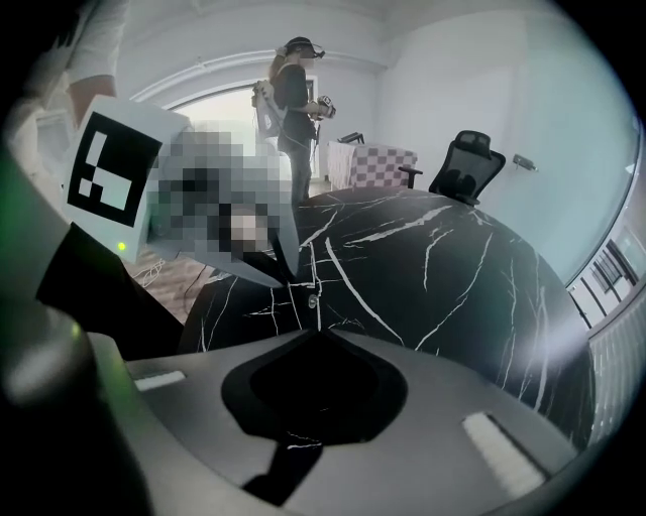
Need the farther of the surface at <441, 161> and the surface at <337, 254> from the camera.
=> The surface at <441, 161> is the farther one.
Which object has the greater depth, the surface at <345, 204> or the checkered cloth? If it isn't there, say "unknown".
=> It's the checkered cloth.
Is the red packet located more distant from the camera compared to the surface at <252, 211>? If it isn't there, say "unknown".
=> unknown
